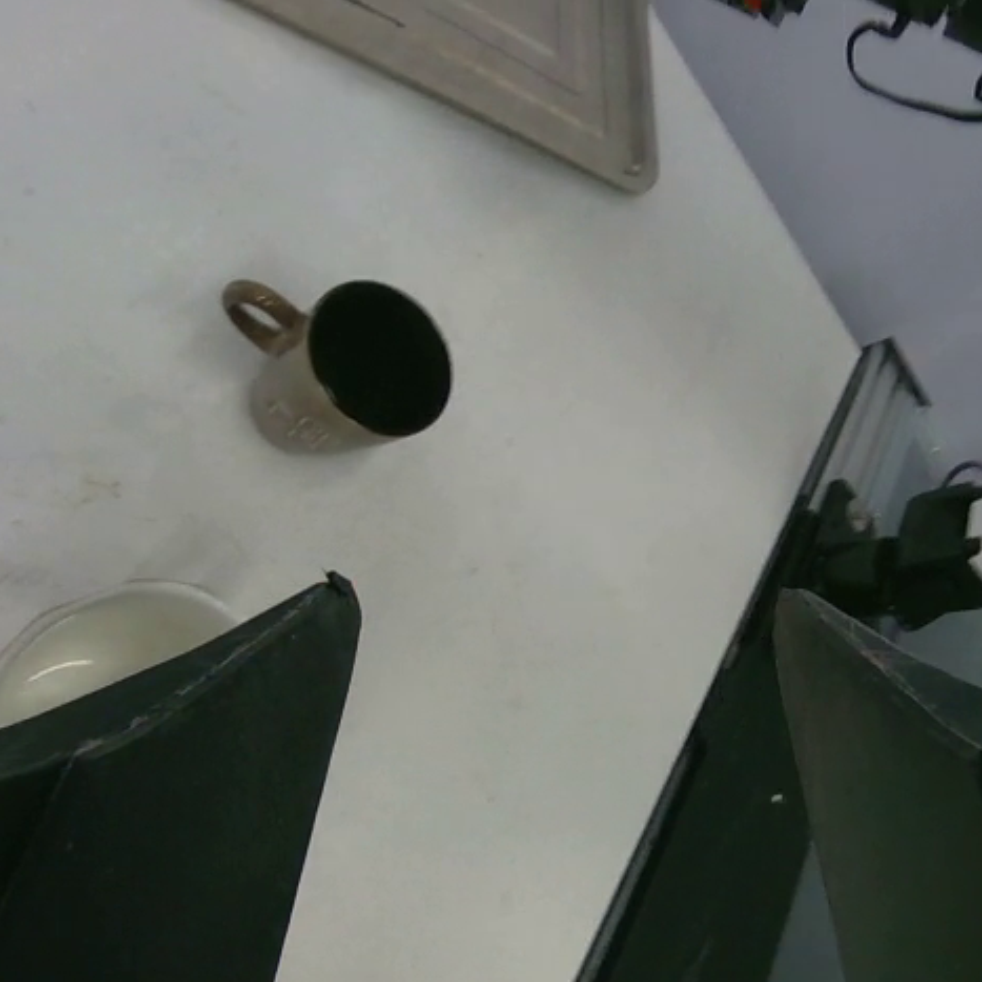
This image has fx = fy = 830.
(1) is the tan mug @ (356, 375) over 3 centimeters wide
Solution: yes
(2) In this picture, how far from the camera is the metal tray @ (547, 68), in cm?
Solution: 56.5
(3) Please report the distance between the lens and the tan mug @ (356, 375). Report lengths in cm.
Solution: 34.1
